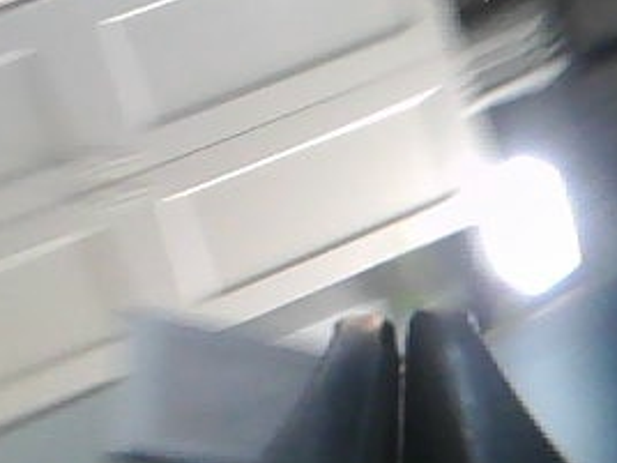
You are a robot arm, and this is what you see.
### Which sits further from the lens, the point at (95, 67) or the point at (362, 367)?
the point at (95, 67)

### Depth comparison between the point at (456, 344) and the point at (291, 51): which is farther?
the point at (291, 51)

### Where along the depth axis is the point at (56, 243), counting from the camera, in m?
2.16 m

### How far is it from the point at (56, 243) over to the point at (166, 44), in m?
0.42 m

